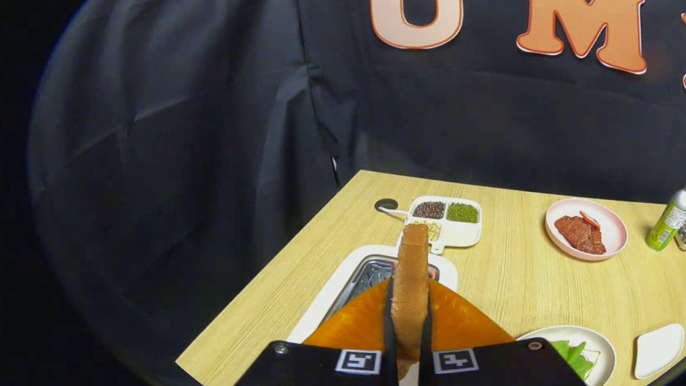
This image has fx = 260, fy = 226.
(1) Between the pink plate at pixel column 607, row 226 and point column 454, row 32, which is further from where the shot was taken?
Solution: My answer is point column 454, row 32.
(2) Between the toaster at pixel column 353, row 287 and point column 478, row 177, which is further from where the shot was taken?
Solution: My answer is point column 478, row 177.
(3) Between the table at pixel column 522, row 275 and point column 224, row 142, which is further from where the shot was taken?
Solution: My answer is point column 224, row 142.
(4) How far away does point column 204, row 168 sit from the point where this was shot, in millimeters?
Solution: Point column 204, row 168 sits about 719 millimeters away.
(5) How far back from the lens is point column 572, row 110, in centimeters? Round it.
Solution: Roughly 45 centimeters from the viewpoint.
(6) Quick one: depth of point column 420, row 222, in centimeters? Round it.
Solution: The depth is 52 centimeters.
